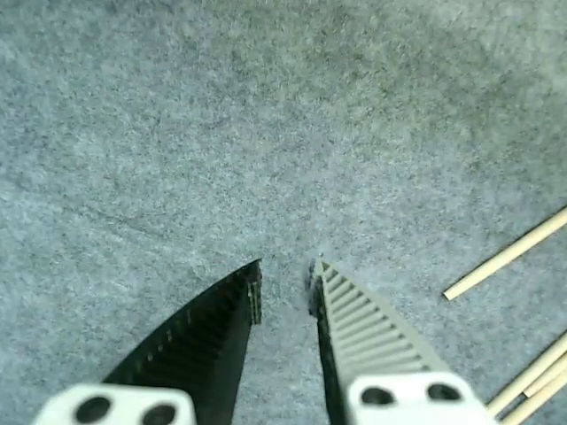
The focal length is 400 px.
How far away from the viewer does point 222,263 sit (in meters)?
0.180

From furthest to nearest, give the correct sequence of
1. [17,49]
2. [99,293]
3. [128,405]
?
[99,293] > [17,49] > [128,405]

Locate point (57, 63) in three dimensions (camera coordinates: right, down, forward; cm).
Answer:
(-8.9, -5.9, 15.8)

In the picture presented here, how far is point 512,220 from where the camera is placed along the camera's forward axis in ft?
0.591

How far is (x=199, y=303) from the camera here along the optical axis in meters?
0.109

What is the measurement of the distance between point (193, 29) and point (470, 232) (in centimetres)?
14.5

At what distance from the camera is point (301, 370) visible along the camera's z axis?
0.642 ft

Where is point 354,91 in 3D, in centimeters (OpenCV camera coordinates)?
(2.9, -4.9, 16.4)

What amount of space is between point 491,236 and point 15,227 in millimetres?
210

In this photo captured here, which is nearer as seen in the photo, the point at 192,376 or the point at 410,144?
the point at 192,376

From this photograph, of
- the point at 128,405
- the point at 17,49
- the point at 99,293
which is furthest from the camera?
the point at 99,293

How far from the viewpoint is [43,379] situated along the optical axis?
7.55 inches

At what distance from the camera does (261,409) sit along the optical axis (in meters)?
0.201

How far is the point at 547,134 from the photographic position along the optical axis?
6.74 inches

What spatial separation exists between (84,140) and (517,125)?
0.594 ft

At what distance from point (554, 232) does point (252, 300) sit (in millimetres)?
147

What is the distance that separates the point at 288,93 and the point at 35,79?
100mm

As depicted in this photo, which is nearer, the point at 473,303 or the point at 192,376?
the point at 192,376

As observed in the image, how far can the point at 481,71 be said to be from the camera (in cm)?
16.4

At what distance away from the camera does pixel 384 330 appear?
95 mm

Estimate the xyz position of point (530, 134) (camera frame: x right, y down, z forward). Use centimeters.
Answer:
(10.5, -3.3, 17.1)

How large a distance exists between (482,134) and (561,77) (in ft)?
0.127

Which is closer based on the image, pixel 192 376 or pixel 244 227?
pixel 192 376
